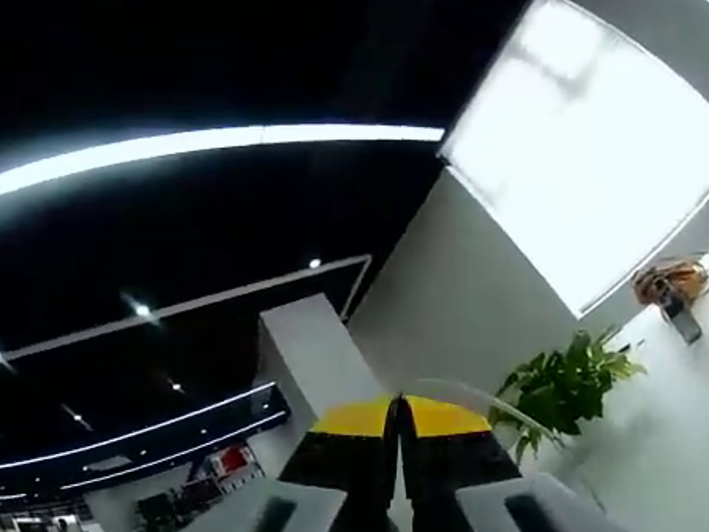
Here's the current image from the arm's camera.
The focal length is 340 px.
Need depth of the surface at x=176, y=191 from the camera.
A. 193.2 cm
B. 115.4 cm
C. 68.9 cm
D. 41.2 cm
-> A
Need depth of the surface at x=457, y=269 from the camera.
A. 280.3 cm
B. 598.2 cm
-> A
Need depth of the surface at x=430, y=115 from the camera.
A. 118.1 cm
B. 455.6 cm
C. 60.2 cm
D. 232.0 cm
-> D
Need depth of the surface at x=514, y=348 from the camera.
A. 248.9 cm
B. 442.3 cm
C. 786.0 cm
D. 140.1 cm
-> A
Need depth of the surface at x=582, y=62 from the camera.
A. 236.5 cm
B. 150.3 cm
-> B
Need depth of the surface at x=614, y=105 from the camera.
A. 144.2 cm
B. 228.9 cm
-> A
